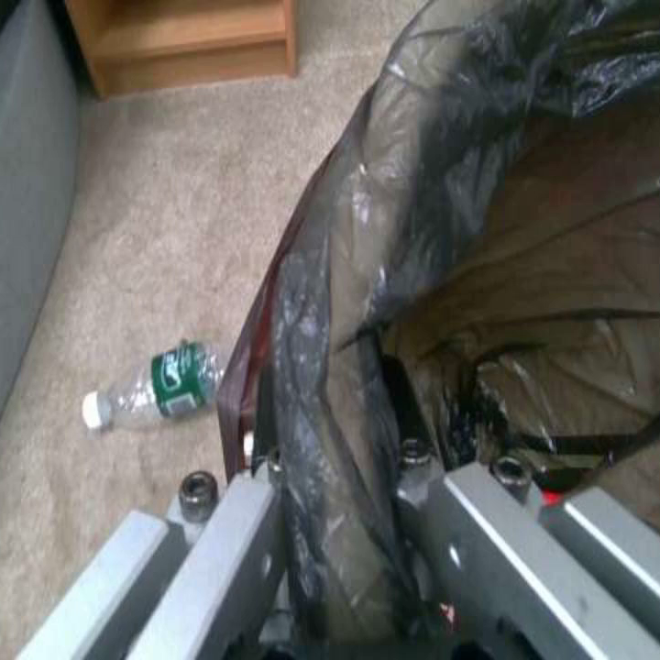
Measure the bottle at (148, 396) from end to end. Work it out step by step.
True size ≈ 18.5 cm
Edges: (88, 427), (222, 360)
Size in the image = √((222 − 88)² + (427 − 360)²) = 150 px
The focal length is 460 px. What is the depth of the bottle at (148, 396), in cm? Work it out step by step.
Depth = focal length × true size / size in the image = 460 × 18.5 / 150 = 56.7 cm
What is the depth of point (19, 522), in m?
0.556
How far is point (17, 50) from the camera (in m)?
0.641
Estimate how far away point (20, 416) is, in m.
0.622
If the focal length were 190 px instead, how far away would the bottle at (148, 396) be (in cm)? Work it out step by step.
Depth = focal length × true size / size in the image = 190 × 18.5 / 150 = 23.4 cm
